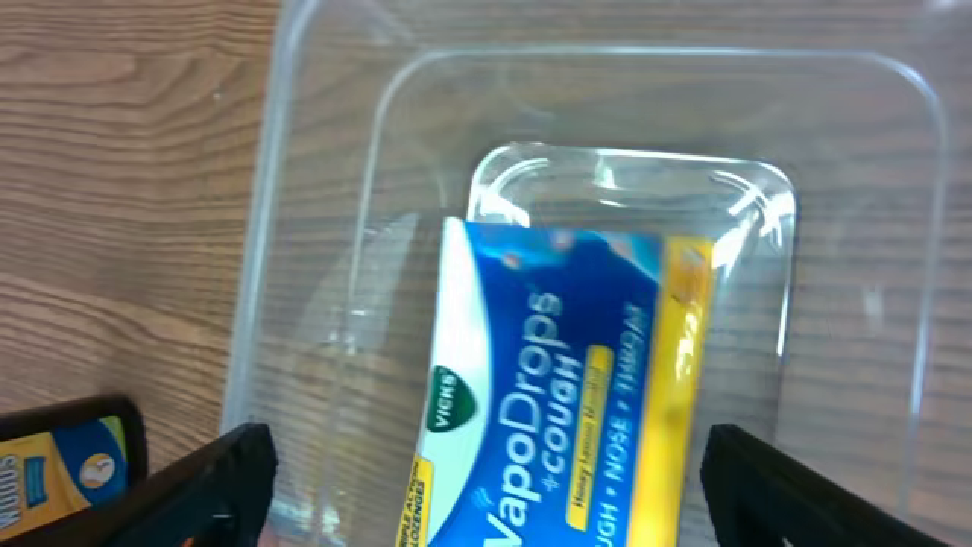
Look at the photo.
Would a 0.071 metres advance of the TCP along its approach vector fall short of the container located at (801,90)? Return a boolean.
true
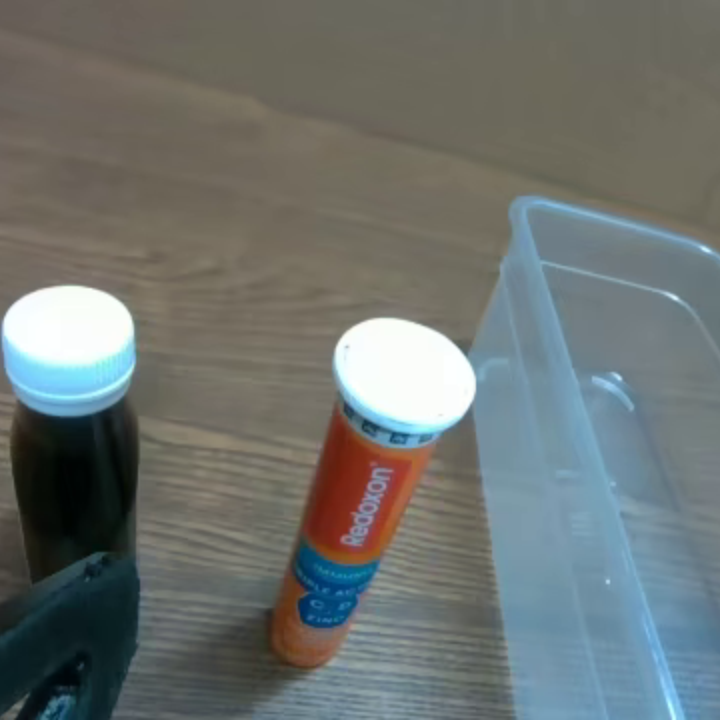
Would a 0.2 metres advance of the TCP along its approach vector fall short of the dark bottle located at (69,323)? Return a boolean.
false
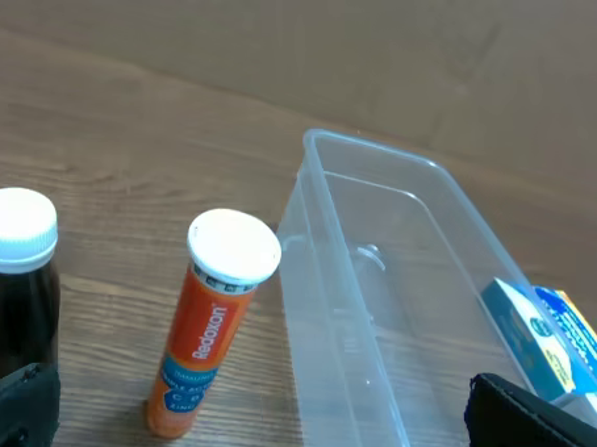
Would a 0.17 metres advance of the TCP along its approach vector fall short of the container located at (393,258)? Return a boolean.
true
